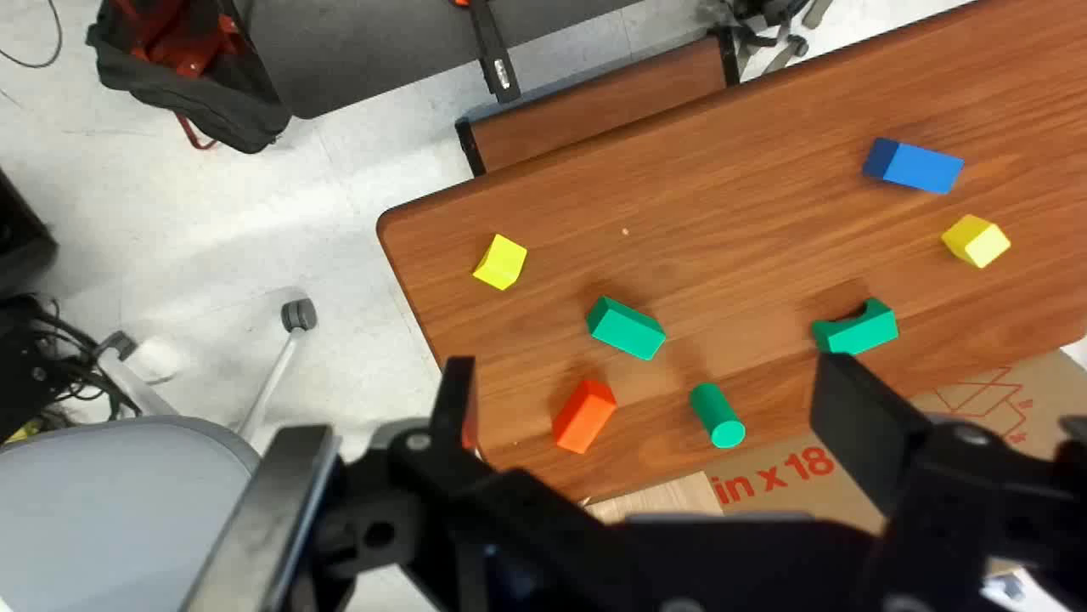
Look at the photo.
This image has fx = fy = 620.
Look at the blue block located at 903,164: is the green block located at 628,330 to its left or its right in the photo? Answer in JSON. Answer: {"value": "left"}
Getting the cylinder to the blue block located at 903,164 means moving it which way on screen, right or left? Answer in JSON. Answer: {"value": "right"}
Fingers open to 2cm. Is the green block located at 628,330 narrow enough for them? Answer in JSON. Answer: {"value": false}
